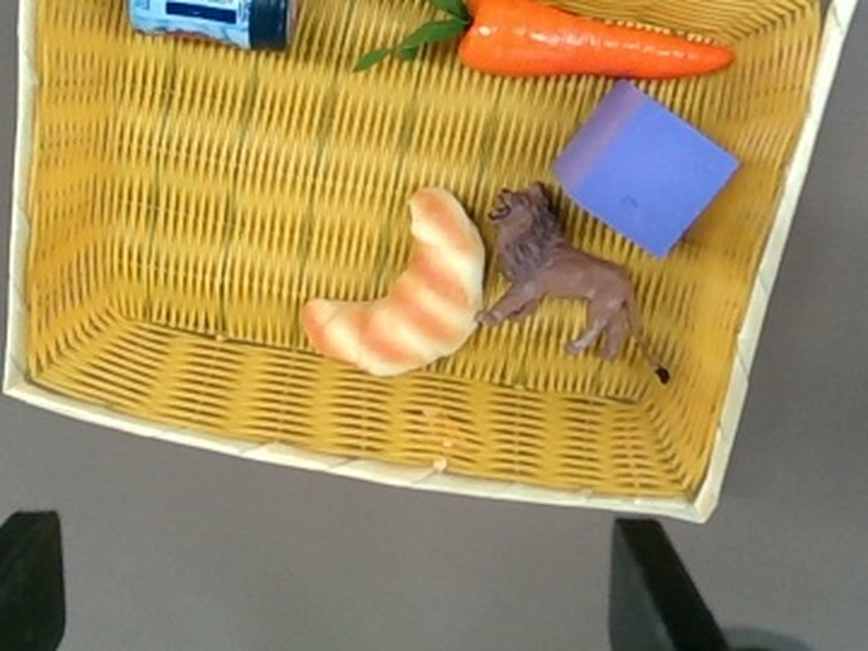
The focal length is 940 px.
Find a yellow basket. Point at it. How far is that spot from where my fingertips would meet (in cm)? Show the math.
Where the fingertips would meet: pixel (347, 538), depth ≈ 16.4 cm
Yellow basket: pixel (78, 317), depth ≈ 53.1 cm
Forward = object depth − fingertip depth = 53.1 − 16.4 = 36.7 cm
Right of the fingertips ≈ -17.7 cm
Down from the fingertips ≈ 0.8 cm
Straight-line distance = √(forward² + right² + down²) = √(36.7² + (-17.7)² + 0.8²) = 40.8 cm
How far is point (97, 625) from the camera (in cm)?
61.2
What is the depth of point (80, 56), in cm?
48.4
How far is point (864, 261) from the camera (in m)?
0.525
